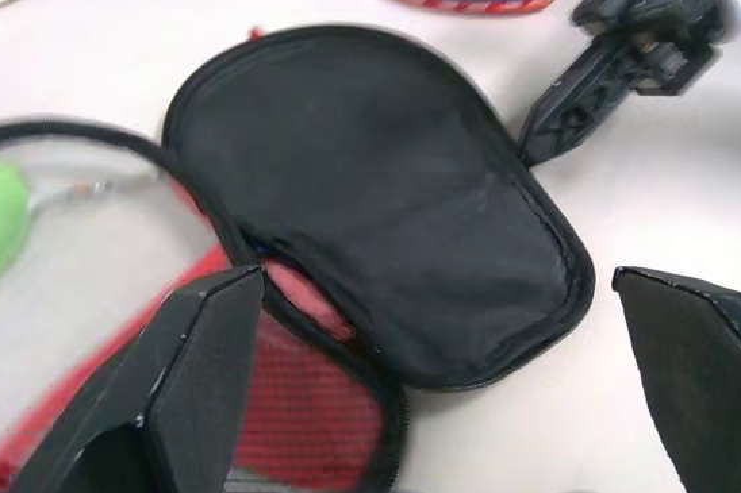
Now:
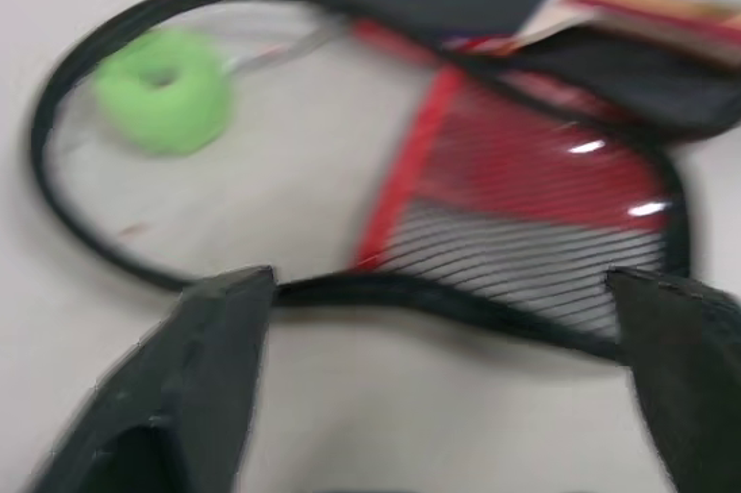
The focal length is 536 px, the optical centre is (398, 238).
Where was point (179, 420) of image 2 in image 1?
on the gripper
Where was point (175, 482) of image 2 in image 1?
on the gripper
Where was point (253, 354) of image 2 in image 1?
on the gripper
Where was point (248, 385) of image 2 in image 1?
on the gripper
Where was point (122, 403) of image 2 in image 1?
on the gripper
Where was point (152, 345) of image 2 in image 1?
on the gripper
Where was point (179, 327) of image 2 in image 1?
on the gripper
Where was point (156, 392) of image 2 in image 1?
on the gripper
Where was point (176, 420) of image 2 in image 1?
on the gripper
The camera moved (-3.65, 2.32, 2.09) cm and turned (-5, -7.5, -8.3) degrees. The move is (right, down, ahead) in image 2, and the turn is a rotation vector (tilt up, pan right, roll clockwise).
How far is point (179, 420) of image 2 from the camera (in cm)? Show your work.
Same point in image 1: it moves with the camera, so can't triangulate
Depth by eye ≈ 6.0 cm
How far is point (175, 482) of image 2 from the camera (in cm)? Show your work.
Same point in image 1: it moves with the camera, so can't triangulate
Depth by eye ≈ 6.1 cm
